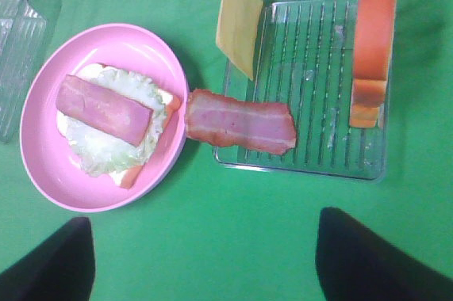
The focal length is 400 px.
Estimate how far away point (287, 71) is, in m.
0.38
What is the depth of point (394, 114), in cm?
33.7
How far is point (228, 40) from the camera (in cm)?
34.5
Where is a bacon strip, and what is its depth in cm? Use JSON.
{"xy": [220, 120], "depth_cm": 33.8}
